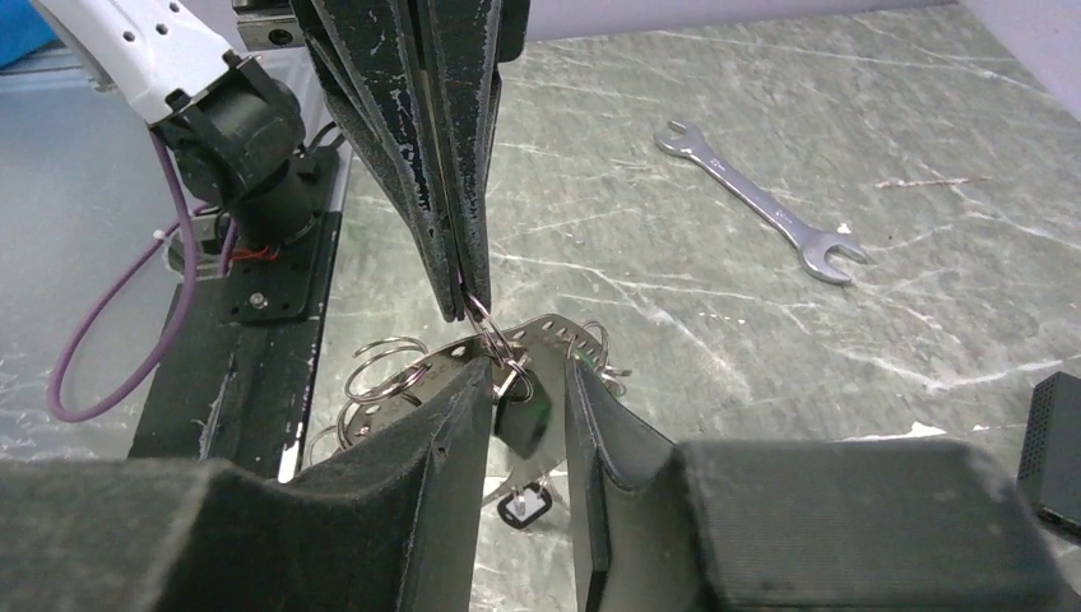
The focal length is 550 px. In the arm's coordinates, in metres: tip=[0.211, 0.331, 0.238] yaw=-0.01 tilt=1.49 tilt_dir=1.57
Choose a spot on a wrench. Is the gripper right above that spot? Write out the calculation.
Wrench: pixel (816, 242)
Going straight down, the gripper lands at: (531, 388)
Error right in the image ~ 0.214 m
Error up in the image ~ 0.232 m
Image right, in the arm's axes = (cos(yaw), sin(yaw)) = (cos(-0.01), sin(-0.01)) = (1.000, -0.010)
Image up, in the arm's axes = (-sin(yaw), cos(yaw)) = (0.010, 1.000)
Move = error right * image right + error up * image up = 0.214 * (1.000, -0.010) + 0.232 * (0.010, 1.000) = (0.216, 0.230) m
Goal = tip + move = (0.211, 0.331) + (0.216, 0.230) = (0.427, 0.561) m
Length of the move = sqrt(0.216**2 + 0.230**2) = 0.316 m
Lined up (within 0.02 m)? 0.316 >= 0.02, so no
